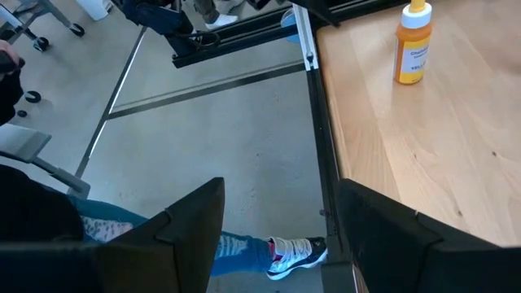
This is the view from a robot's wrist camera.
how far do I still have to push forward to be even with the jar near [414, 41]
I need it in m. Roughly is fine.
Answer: 0.22 m
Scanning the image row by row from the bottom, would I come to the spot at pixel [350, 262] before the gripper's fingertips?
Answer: yes
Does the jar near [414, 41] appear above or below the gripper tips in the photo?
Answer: above
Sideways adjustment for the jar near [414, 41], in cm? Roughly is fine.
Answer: right 16 cm
